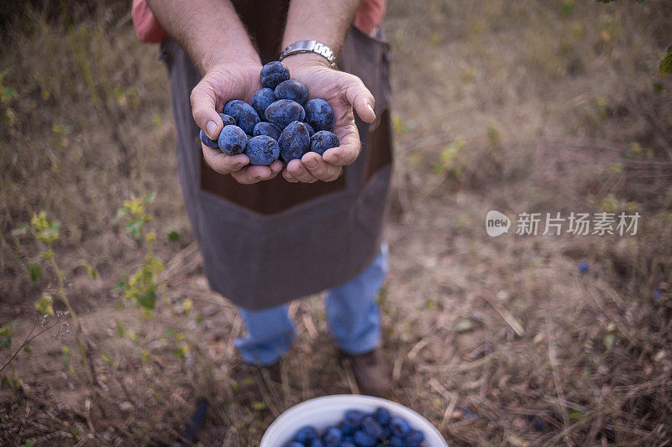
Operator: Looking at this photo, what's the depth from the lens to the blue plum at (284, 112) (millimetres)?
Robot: 683
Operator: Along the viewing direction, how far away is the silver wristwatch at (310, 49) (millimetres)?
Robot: 735
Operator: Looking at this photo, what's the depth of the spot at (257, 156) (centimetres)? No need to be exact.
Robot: 66
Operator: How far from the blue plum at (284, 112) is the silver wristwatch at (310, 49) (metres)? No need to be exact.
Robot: 0.11
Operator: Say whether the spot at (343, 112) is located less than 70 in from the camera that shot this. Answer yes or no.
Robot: Yes
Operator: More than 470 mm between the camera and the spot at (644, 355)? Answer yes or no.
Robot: Yes
